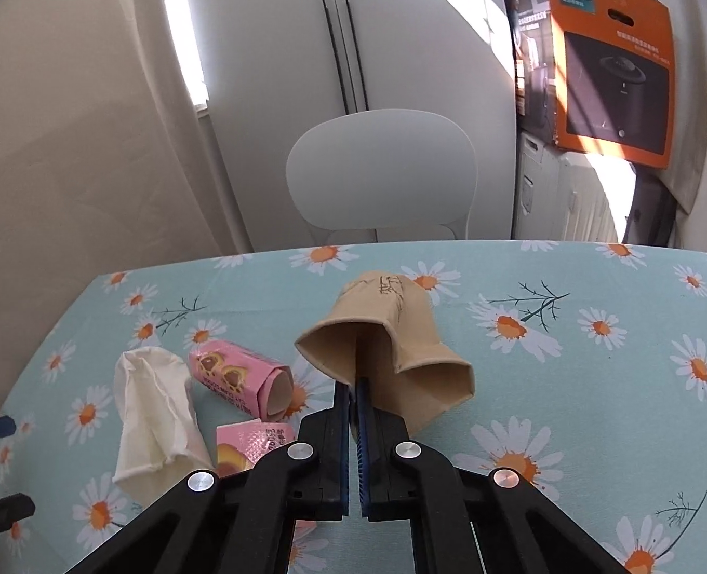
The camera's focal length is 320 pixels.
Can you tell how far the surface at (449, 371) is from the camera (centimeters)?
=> 11.9 centimeters
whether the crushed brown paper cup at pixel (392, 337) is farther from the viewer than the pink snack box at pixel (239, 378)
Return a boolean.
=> False
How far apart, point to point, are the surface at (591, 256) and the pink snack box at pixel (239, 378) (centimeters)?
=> 30.6 centimeters
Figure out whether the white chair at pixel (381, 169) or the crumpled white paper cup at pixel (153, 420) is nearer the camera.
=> The crumpled white paper cup
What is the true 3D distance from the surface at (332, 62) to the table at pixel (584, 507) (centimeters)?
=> 104.6 centimeters
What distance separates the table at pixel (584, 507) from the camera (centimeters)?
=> 9.5 centimeters
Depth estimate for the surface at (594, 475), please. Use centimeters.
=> 10.6 centimeters
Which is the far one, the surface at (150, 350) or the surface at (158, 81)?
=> The surface at (158, 81)
